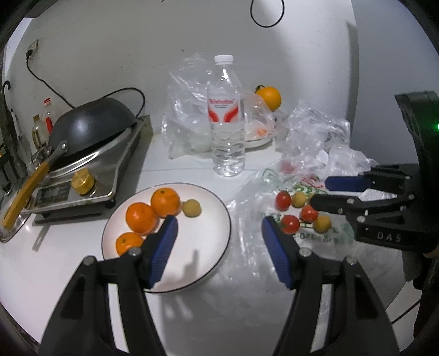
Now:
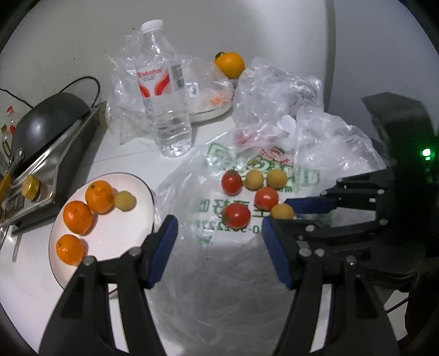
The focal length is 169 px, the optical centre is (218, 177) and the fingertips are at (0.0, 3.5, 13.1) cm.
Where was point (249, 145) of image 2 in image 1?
[296, 172]
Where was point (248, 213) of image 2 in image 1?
[298, 223]
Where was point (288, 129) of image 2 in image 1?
[324, 161]
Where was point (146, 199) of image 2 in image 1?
[216, 209]
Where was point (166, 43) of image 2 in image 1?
[235, 78]
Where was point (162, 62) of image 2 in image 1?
[234, 95]
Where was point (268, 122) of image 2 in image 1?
[309, 155]
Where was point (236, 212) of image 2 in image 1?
[291, 222]
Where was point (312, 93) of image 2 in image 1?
[343, 133]
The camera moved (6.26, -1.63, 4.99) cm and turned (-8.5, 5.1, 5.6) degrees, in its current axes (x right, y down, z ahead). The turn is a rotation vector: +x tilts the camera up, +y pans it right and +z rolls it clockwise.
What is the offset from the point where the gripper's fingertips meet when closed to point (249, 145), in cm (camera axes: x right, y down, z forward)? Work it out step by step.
Match in image 1: (296, 172)
Lens distortion: too large to triangulate
Estimated depth: about 21.8 cm
Right of the camera = (x - centre x) * depth / focal length = (249 - 218) * 21.8 / 169 = 4.0 cm
Down from the camera = (y - centre y) * depth / focal length = (145 - 177) * 21.8 / 169 = -4.1 cm
Offset = (right, down, depth) - fingertips = (4.0, -4.1, 21.8) - (0.0, 3.5, 13.1) = (4.0, -7.6, 8.7) cm
If I closed now, would that point be between the fingertips? no
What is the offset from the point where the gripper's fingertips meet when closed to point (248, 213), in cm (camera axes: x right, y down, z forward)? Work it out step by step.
Match in image 1: (298, 223)
Lens distortion: too large to triangulate
Estimated depth: about 16.7 cm
Right of the camera: about 3.1 cm
Down from the camera: about 3.7 cm
Offset = (right, down, depth) - fingertips = (3.1, 3.7, 16.7) - (0.0, 3.5, 13.1) = (3.1, 0.2, 3.6) cm
If I closed now, would that point be between the fingertips? no
